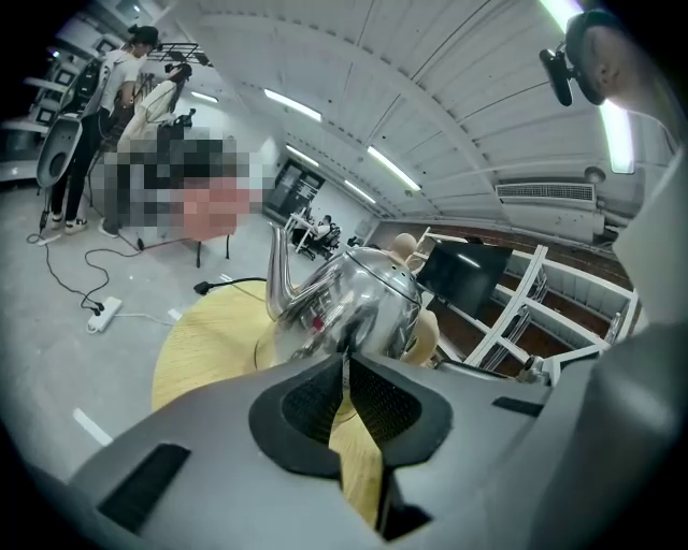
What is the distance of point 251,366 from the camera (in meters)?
0.178

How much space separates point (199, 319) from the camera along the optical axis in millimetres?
180

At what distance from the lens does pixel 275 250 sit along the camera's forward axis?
0.143 metres

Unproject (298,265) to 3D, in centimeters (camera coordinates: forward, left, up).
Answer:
(307.2, 90.7, 14.5)

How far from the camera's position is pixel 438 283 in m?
1.842

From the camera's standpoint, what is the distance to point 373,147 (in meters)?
2.378

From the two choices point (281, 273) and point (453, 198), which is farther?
point (453, 198)

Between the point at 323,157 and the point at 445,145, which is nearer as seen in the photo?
the point at 445,145

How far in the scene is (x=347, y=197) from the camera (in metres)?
5.010

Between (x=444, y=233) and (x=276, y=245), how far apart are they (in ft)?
13.186

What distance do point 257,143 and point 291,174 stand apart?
1465 mm

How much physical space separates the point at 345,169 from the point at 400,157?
2476 mm

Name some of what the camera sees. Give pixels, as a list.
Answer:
- kettle (354, 297)

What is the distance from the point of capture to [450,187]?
2592mm

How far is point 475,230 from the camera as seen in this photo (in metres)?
2.546

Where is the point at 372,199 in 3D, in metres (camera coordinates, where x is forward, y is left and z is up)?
(4.941, -0.881, 2.398)

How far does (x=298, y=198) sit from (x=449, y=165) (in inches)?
168.47

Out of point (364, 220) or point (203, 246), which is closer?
point (203, 246)
